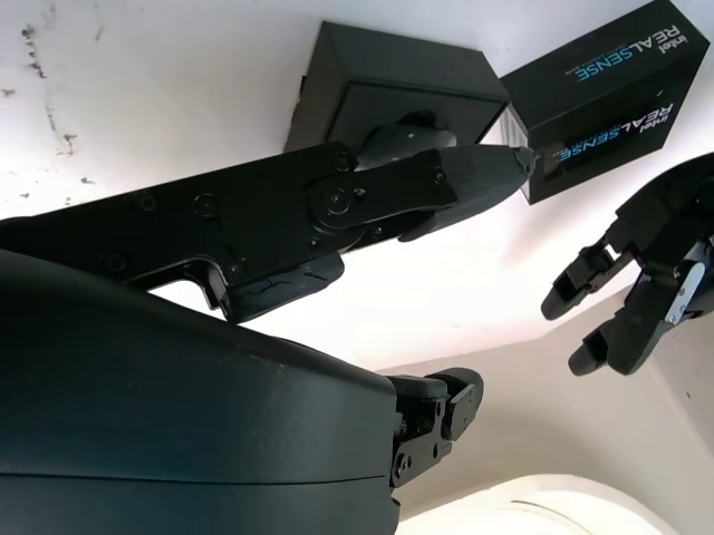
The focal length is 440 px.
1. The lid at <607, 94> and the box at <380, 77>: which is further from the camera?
the lid
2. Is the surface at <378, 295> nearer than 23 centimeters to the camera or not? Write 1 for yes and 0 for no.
0
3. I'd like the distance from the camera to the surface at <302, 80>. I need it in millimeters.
about 209 millimeters
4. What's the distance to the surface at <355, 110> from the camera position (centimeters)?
about 18.3 centimeters
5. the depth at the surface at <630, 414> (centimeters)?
about 108.5 centimeters
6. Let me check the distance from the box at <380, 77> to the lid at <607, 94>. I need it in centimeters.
about 12.7 centimeters
